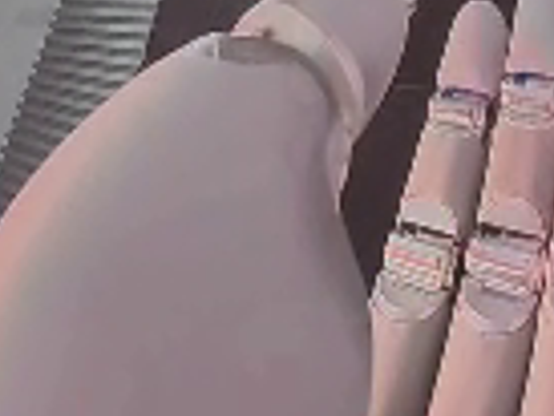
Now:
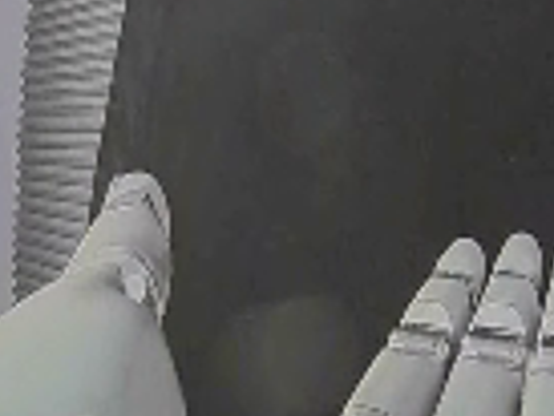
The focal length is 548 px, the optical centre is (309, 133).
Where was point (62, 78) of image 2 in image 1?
[54, 125]
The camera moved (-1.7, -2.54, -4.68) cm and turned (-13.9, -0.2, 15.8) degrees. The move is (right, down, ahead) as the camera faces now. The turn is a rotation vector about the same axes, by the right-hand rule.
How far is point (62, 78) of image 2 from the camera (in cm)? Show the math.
In image 1: (54, 125)
Lens distortion: too large to triangulate
Depth: about 117.3 cm
